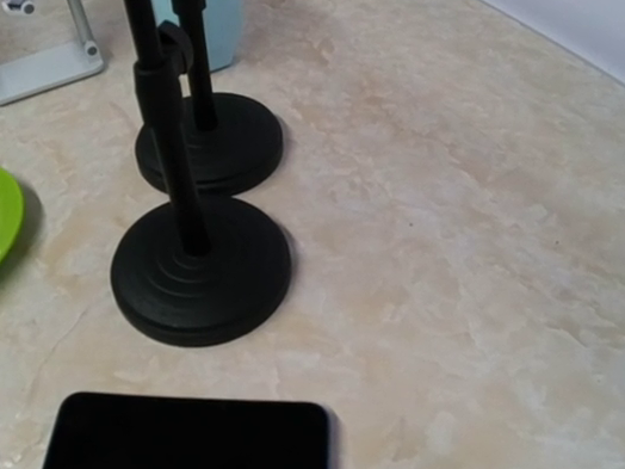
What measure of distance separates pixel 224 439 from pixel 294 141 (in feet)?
0.811

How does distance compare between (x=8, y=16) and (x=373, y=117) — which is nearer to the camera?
(x=373, y=117)

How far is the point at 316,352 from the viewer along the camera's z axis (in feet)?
1.129

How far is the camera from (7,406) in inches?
12.44

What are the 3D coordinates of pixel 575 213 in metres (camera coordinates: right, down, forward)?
(0.190, -0.015, 0.420)

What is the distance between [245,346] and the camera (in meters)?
0.347

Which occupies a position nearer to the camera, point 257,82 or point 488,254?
point 488,254

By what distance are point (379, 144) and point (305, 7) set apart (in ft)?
0.775

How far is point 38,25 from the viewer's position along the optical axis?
2.002 ft

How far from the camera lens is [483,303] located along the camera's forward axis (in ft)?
1.204

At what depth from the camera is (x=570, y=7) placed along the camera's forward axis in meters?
0.582

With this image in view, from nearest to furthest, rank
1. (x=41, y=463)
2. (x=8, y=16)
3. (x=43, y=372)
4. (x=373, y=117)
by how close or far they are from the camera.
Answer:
(x=41, y=463) → (x=43, y=372) → (x=373, y=117) → (x=8, y=16)

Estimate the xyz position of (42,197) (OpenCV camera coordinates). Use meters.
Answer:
(-0.201, -0.028, 0.428)

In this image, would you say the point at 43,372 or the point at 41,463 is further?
the point at 43,372

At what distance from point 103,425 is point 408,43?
0.442 metres

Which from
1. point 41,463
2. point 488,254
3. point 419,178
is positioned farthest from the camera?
point 419,178

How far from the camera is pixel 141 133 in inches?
18.08

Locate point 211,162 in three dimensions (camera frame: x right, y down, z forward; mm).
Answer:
(-71, -51, 427)

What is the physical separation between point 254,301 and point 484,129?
25.1 cm

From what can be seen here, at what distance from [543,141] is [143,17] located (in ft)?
1.121

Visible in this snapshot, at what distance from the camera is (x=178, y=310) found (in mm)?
343

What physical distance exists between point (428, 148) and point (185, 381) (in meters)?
0.257

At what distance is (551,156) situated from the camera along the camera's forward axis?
18.12 inches
